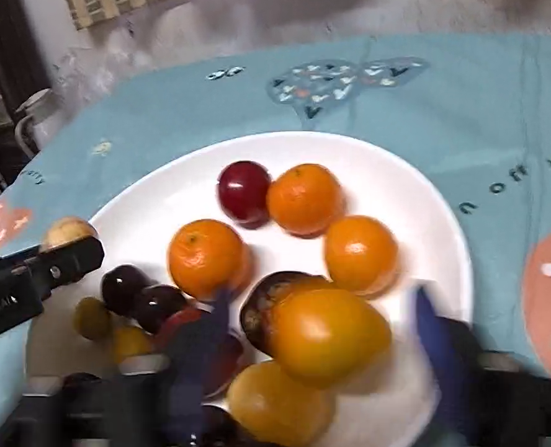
The spot at <42, 340> closer than 0.1 meters to the lens? Yes or no?
Answer:
no
Find the depth of the spot at <364, 28>. Answer in meters. Leave out the unit.
Answer:
0.835
Estimate the distance between the camera and the spot at <474, 240>. Answer in meters. Leave out the unit.
Answer:
0.184
Estimate, in the real 3D scene, the distance from the spot at <42, 340> to the spot at <342, 300>. Answer in meters. Leave out the unit.
Answer:
0.188
Camera distance of the spot at <342, 300>, in meters? Leave out the unit.
Answer:
0.132
Is it the spot at <102, 135> or the spot at <353, 147> that's farther from the camera?
Answer:
spot at <102, 135>
